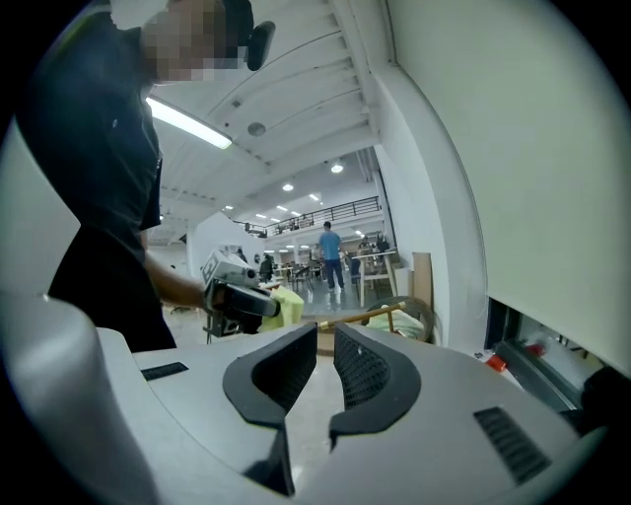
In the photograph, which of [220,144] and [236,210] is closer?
[220,144]

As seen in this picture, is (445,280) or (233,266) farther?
(445,280)

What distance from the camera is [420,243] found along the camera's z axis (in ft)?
3.79

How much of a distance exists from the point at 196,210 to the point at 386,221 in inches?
235.22

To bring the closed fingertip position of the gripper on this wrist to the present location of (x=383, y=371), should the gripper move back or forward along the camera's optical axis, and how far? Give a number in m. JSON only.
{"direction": "back", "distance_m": 0.053}

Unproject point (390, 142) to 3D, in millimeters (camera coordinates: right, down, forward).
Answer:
(725, -1145, 1299)

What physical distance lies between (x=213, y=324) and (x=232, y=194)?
3595 mm

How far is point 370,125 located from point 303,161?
113.9 cm

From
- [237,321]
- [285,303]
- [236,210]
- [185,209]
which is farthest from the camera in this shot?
[236,210]

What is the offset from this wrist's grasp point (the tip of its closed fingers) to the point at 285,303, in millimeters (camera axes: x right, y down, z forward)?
(-43, 19, 86)

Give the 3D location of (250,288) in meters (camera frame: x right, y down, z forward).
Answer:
(-0.132, 0.070, 0.255)

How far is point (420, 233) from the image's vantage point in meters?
1.11

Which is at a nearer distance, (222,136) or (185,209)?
(222,136)

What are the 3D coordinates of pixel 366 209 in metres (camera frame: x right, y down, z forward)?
(1.718, -1.605, 5.628)

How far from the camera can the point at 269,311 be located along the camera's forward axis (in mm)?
193

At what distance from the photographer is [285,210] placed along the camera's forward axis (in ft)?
18.53

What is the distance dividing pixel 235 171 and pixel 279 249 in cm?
338.6

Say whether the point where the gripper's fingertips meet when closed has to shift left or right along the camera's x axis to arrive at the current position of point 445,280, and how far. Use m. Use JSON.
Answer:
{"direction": "right", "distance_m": 0.681}

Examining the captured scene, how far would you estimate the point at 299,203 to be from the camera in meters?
5.62

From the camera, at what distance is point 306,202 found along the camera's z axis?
5.66m

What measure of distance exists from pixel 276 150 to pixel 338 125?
1.04m

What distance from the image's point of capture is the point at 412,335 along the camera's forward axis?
0.79 meters

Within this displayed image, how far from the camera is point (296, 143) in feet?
6.66

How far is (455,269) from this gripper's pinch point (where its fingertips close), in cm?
85.1

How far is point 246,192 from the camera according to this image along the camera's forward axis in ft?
9.29

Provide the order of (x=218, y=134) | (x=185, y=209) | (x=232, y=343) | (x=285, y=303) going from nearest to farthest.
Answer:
(x=232, y=343) < (x=285, y=303) < (x=218, y=134) < (x=185, y=209)

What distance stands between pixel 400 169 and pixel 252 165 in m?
2.18
